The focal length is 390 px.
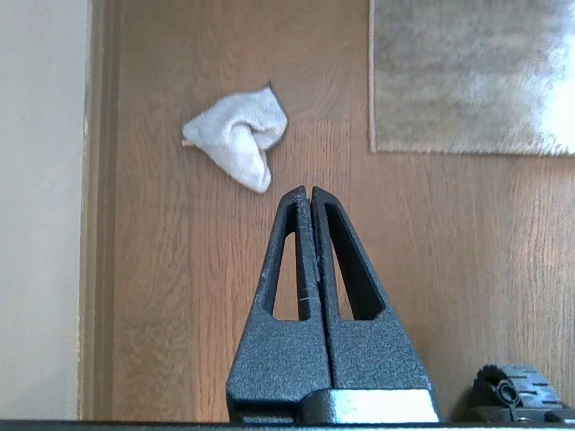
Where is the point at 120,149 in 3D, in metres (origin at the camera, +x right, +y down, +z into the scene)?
(-0.264, -0.104, 0.605)

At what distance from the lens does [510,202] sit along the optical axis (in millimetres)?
632

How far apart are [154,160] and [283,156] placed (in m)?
0.20

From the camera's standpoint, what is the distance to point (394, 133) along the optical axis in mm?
620

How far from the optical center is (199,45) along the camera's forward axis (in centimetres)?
61.6

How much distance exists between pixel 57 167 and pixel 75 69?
0.14 m

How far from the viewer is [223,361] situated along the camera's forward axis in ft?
1.99

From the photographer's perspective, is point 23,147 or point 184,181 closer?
point 23,147

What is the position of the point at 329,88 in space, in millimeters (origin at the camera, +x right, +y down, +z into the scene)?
(64, -201, 624)

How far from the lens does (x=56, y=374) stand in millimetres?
478

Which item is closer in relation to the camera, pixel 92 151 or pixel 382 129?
pixel 92 151

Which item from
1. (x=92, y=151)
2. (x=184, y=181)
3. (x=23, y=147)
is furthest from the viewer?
(x=184, y=181)

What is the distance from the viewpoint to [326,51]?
2.047ft

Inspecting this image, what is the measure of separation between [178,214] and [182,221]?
0.044 ft

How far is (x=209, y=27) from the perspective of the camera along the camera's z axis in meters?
0.62

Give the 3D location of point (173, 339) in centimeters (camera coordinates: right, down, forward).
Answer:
(-17.9, 19.4, 60.4)

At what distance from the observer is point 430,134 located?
62.1 cm

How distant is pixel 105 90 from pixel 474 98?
56.6 centimetres

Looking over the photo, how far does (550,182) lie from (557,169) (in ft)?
0.08

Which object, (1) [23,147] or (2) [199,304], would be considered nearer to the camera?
(1) [23,147]

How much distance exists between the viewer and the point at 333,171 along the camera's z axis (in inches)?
24.51

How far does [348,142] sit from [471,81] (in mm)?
215

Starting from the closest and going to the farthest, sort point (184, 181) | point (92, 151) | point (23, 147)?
point (23, 147) < point (92, 151) < point (184, 181)
